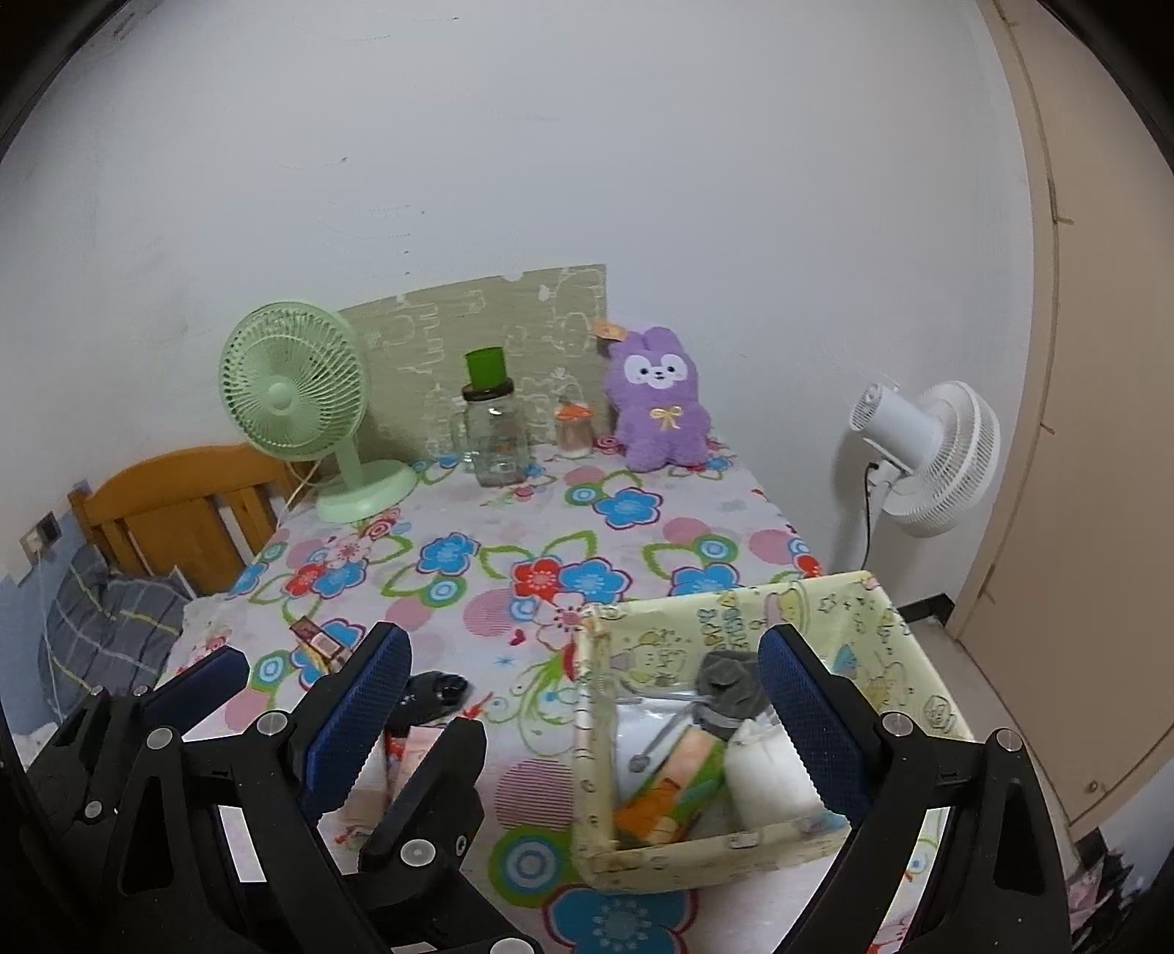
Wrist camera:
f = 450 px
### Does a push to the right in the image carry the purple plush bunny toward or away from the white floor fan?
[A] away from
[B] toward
B

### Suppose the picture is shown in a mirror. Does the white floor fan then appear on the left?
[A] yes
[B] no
A

